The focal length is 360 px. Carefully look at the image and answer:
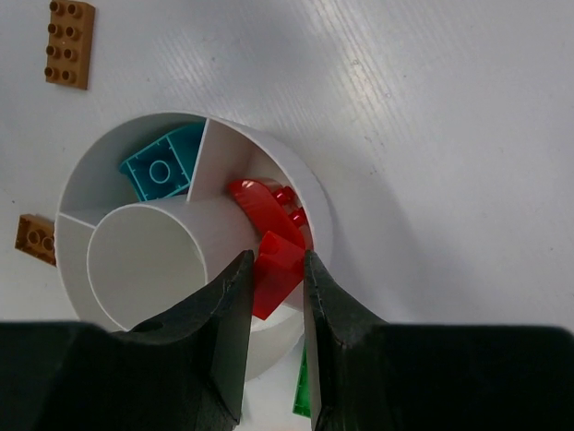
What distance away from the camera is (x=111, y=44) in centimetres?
28.0

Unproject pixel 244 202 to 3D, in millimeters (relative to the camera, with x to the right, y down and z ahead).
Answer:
(-24, -7, 207)

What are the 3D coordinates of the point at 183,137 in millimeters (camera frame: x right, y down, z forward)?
(-57, -43, 201)

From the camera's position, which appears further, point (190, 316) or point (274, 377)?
point (274, 377)

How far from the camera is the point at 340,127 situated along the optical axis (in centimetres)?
24.7

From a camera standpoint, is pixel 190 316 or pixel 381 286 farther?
pixel 381 286

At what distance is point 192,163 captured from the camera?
0.674 ft

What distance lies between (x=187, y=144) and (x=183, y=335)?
15.8 cm

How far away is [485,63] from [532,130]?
0.165 feet

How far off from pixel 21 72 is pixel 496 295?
1.333 feet

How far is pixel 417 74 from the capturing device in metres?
0.230

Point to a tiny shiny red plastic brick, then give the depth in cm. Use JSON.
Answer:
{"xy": [277, 264], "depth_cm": 13.7}

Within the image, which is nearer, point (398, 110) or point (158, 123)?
point (158, 123)

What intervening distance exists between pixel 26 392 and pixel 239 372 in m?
0.085

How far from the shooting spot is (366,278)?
257 millimetres

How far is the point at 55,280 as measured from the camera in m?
0.327

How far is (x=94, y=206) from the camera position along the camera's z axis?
0.213 m

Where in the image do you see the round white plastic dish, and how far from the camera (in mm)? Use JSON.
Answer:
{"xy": [147, 262], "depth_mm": 181}

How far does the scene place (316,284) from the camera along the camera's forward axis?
4.09 inches
